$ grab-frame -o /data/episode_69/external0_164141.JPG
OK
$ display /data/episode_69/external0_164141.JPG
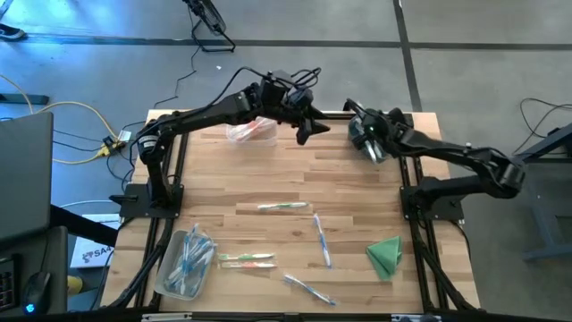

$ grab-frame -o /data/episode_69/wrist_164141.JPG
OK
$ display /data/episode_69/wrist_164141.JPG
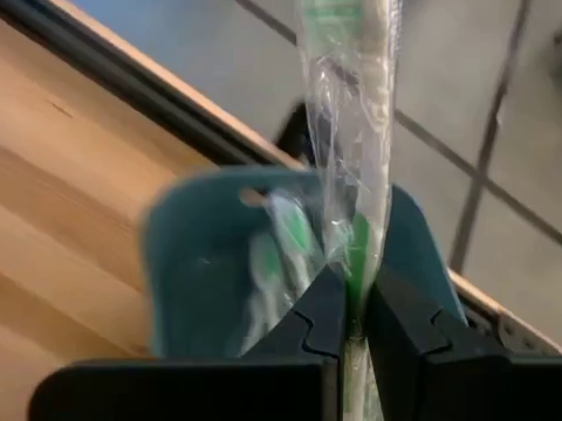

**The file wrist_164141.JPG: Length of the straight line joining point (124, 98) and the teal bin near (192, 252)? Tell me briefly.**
Somewhere around 4.7 inches.

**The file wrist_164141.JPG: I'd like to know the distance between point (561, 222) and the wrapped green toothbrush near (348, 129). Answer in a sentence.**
They're about 89.0 inches apart.

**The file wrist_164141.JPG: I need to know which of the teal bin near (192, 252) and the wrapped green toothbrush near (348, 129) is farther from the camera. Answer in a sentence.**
The teal bin is the farther one.

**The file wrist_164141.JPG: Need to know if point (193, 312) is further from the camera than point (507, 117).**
no

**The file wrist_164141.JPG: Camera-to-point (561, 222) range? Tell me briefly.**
Estimated at 71.6 inches.

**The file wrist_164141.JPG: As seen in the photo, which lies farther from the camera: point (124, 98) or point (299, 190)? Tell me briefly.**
Point (124, 98), by depth.

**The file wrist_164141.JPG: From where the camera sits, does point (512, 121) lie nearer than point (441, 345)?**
no

